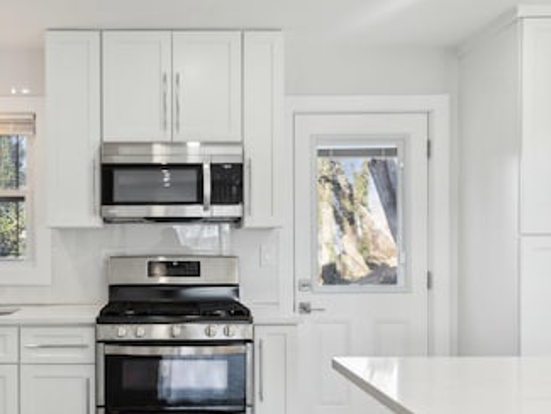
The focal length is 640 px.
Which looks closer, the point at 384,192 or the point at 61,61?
the point at 61,61

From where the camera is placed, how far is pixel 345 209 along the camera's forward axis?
396 centimetres

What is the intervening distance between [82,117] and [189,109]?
0.57 meters

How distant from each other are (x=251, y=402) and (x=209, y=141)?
1357 mm

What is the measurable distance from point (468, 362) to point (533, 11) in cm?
224

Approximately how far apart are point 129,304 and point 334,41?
1.92 meters

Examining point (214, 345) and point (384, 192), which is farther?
point (384, 192)

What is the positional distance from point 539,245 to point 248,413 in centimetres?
167

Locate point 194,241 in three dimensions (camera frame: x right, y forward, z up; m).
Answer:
(-0.48, 3.69, -0.20)

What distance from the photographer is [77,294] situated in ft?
11.8

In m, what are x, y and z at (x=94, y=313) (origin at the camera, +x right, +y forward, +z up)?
(-0.94, 3.18, -0.55)

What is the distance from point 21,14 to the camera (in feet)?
10.2

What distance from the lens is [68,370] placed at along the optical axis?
9.70 feet

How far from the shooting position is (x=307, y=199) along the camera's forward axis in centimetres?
391

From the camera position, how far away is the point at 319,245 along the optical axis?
3.91 meters

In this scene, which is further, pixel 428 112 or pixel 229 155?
pixel 428 112

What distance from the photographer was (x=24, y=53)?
366 centimetres

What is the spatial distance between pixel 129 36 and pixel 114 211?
3.05ft

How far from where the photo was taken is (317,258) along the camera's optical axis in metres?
3.90

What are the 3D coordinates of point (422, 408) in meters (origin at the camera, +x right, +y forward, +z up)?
(0.28, 1.27, -0.39)

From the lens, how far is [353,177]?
13.1 ft
